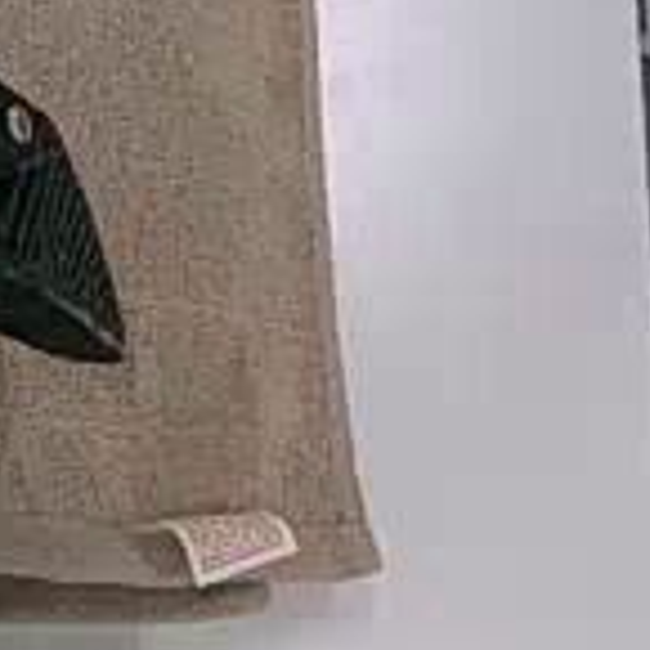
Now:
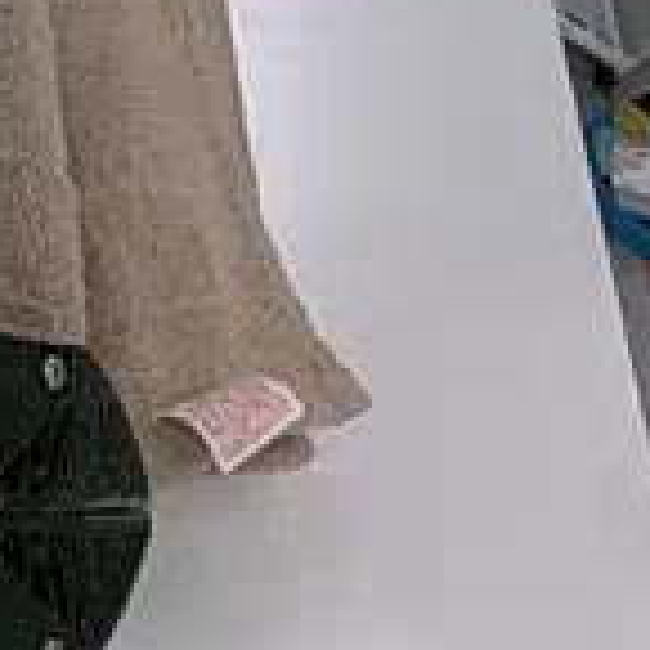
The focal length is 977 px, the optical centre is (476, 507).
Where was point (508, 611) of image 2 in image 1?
out of view
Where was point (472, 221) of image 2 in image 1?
[495, 413]
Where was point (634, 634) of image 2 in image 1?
out of view
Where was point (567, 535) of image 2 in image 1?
out of view
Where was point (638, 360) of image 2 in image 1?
out of view
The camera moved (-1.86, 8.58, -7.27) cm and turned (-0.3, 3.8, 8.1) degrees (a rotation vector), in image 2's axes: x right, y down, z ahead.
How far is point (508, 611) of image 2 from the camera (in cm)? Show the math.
In image 1: out of view, so can't triangulate
Estimated depth ≈ 35.6 cm
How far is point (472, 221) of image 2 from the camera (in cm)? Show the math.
In image 1: (495, 413)
Lens distortion: small
With the camera's turn undone = (495, 413) rotated by (0.3, -3.8, -8.1) degrees = (417, 411)
Shift in y = 411 − 221 = 190 px
Pixels from centre = 411 − 507 = -96 px
Depth = (focal length × move down − pixels from centre × move ahead) ÷ shift = (977 × 8.58 − (-96) × (-7.27)) ÷ 190 = (8382.66 − 697.92) ÷ 190 = 7684.74 ÷ 190 = 40.4 cm
